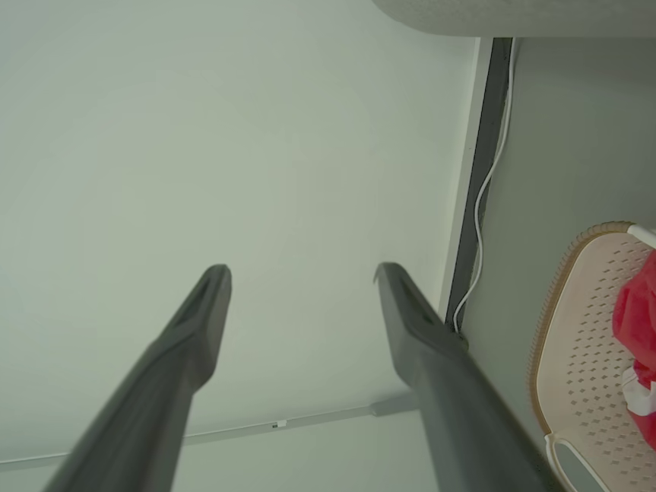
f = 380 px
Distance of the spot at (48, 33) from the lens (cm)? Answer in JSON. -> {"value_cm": 44.4}
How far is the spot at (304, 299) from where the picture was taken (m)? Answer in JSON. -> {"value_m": 0.759}
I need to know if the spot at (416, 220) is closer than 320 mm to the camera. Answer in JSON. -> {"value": false}
